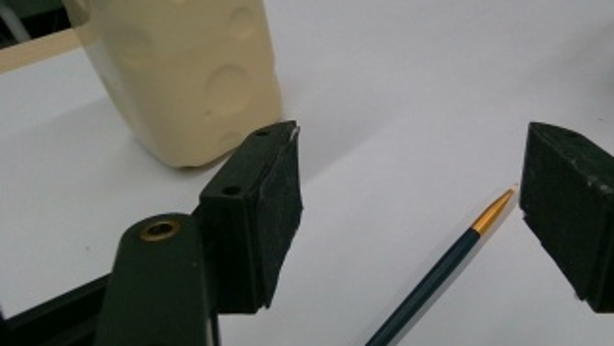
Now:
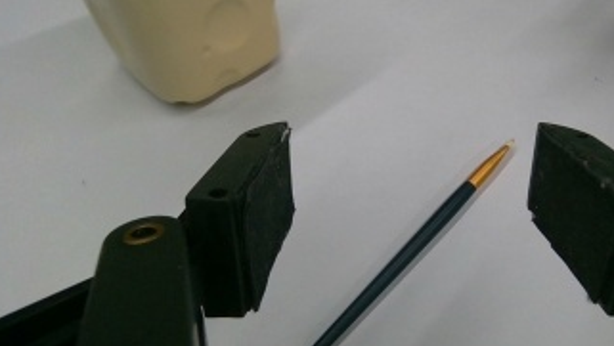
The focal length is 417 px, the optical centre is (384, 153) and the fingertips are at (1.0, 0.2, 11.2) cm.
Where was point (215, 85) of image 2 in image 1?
[219, 147]
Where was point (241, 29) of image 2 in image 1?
[241, 93]
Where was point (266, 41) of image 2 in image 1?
[267, 104]
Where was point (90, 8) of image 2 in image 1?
[107, 88]
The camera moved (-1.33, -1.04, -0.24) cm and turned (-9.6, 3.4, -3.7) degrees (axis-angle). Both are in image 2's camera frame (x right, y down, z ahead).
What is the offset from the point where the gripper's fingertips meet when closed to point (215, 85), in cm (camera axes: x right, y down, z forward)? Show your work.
Same point in image 1: (219, 147)
Lens distortion: small
Corrected for the turn = (219, 147) rotated by (9.6, -3.4, 3.7) degrees = (189, 63)
Shift in x = 189 - 215 = -26 px
Pixels from centre = 189 - 384 = -195 px
Depth = (focal length * move right - pixels from centre * move ahead) / shift = (417 * (-1.33) - (-195) * (-0.24)) / (-26) = (-554.61 - 46.8) / (-26) = -601.41 / (-26) = 23.1 cm
Right of the camera = (x - centre x) * depth / focal length = (215 - 384) * 23.1 / 417 = -9.4 cm
Down from the camera = (y - centre y) * depth / focal length = (85 - 153) * 23.1 / 417 = -3.8 cm
Offset = (right, down, depth) - fingertips = (-9.4, -3.8, 23.1) - (1.0, 0.2, 11.2) = (-10.4, -4.0, 11.9) cm
Between the fingers? no
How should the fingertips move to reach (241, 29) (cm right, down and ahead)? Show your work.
Same point in image 1: (241, 93)
Lens distortion: small
Corrected for the turn = (241, 93) rotated by (9.6, -3.4, 3.7) degrees = (213, 6)
Shift in x = 213 - 241 = -28 px
Pixels from centre = 213 - 384 = -171 px
Depth = (focal length * move right - pixels from centre * move ahead) / shift = (417 * (-1.33) - (-171) * (-0.24)) / (-28) = (-554.61 - 41.04) / (-28) = -595.65 / (-28) = 21.3 cm
Right of the camera = (x - centre x) * depth / focal length = (241 - 384) * 21.3 / 417 = -7.3 cm
Down from the camera = (y - centre y) * depth / focal length = (29 - 153) * 21.3 / 417 = -6.3 cm
Offset = (right, down, depth) - fingertips = (-7.3, -6.3, 21.3) - (1.0, 0.2, 11.2) = (-8.3, -6.5, 10.1) cm
Between the fingers? no
